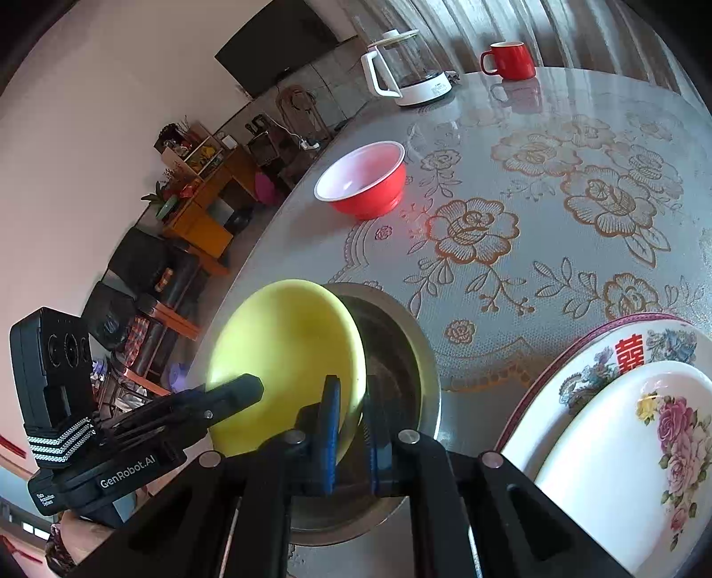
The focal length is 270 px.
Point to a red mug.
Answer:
(510,60)

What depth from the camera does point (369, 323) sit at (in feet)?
0.59

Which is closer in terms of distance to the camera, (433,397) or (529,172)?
(433,397)

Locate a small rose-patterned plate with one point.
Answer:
(623, 445)

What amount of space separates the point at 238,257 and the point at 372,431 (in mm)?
2693

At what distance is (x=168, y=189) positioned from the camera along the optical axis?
212.3cm

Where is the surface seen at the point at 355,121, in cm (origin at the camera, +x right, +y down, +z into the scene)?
(1.4, -46.4, 55.7)

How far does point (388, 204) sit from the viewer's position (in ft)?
0.93

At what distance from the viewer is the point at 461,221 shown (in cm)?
23.4

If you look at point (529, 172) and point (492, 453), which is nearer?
point (492, 453)

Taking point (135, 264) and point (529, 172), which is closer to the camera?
point (529, 172)

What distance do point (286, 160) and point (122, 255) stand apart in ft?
6.04

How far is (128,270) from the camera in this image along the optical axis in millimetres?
1972

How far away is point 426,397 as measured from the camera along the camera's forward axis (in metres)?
0.12

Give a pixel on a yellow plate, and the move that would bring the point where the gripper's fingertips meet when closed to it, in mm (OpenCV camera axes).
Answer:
(285,351), offset (-44, -9, 47)

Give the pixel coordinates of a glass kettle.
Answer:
[410,71]

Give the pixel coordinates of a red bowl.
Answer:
[363,180]

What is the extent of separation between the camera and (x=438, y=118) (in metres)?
0.37

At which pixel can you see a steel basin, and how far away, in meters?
(401, 338), 0.154 meters

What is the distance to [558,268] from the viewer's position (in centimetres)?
16.1

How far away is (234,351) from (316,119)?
2284mm

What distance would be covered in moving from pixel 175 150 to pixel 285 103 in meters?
1.40

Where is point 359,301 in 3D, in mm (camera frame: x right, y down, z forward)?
(6, -6, 179)
